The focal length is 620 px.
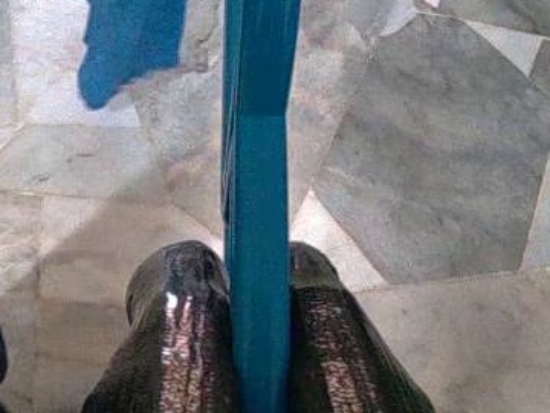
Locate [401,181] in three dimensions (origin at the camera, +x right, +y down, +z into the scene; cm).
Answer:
(17.7, -3.4, 92.1)

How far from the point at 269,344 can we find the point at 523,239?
912 millimetres

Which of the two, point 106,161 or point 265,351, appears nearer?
point 265,351

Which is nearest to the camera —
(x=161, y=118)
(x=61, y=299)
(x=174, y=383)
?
(x=174, y=383)

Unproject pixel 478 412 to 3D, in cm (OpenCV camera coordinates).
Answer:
(24.9, 25.3, 77.3)

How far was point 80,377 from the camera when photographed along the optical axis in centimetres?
69.1

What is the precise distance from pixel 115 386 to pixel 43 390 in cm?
69.1

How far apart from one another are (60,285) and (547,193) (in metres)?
0.70

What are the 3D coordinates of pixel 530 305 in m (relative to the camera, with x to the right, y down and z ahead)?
(0.339, 0.134, 0.860)

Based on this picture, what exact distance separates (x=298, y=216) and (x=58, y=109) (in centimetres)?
37.6

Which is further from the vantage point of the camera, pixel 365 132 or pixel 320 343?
pixel 365 132

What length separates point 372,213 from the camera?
883 mm

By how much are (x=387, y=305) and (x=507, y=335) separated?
6.41 inches

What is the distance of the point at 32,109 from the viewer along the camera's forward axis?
0.88m

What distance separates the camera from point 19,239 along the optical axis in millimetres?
767

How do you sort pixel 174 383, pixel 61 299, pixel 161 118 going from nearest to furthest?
pixel 174 383
pixel 61 299
pixel 161 118

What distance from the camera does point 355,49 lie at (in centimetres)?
104.0

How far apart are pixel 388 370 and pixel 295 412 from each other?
1.1cm

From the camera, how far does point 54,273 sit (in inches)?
29.59

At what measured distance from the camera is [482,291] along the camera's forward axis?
856mm

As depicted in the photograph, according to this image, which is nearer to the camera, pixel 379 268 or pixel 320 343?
pixel 320 343

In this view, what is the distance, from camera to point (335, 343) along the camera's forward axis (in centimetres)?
6.7

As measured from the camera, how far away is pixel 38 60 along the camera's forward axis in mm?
926
